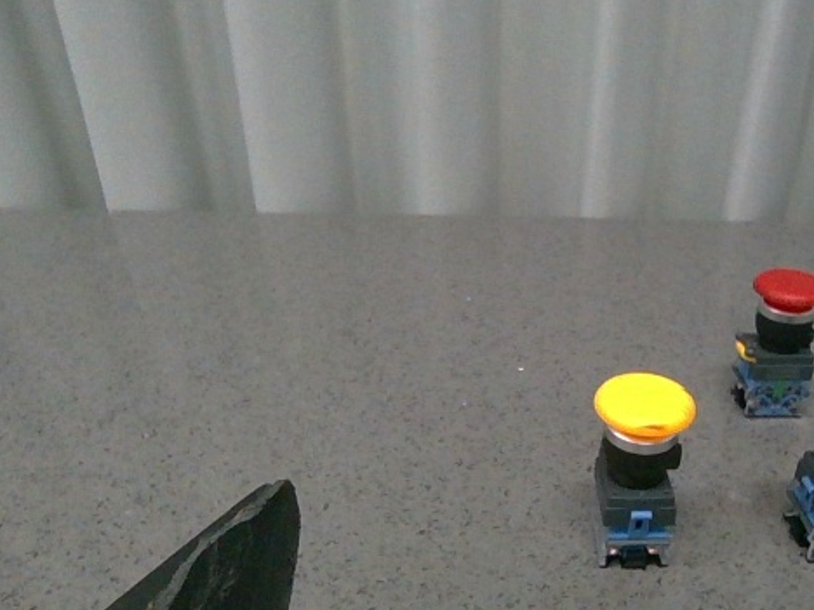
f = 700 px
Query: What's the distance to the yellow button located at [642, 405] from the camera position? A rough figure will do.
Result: Roughly 0.27 m.
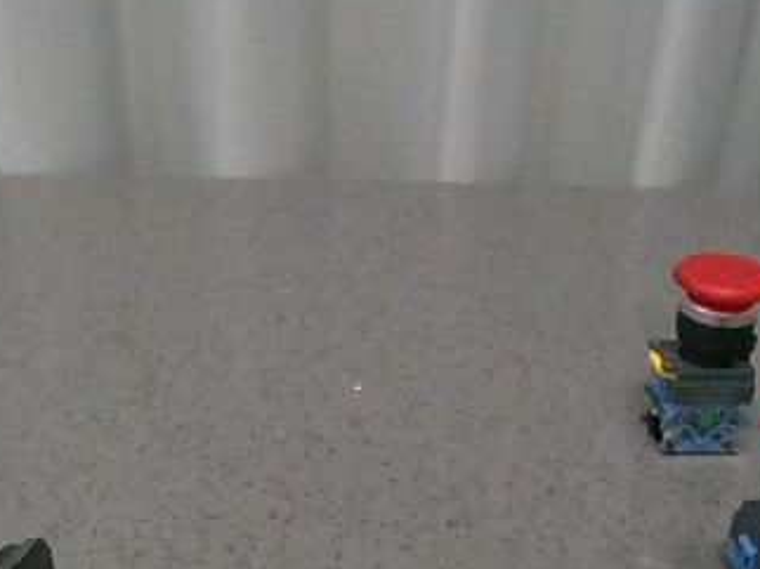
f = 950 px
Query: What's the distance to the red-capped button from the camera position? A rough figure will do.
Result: Roughly 0.36 m.
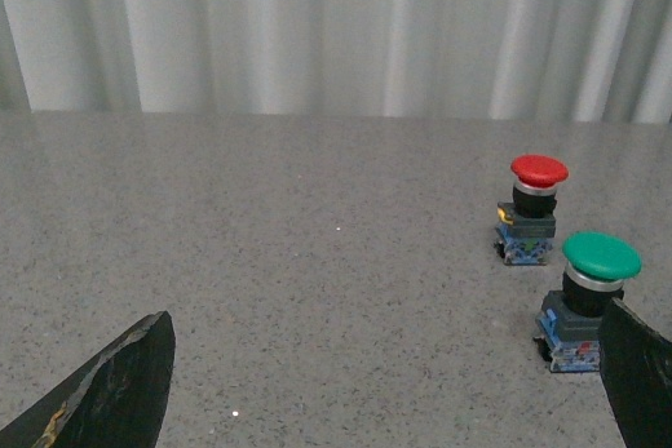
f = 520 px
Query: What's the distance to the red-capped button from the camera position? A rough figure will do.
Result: Roughly 0.36 m.
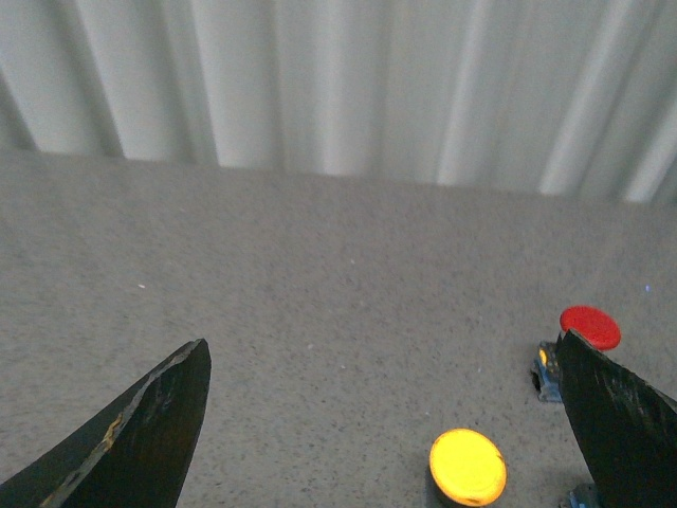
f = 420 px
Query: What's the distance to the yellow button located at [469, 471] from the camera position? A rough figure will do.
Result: Roughly 0.21 m.
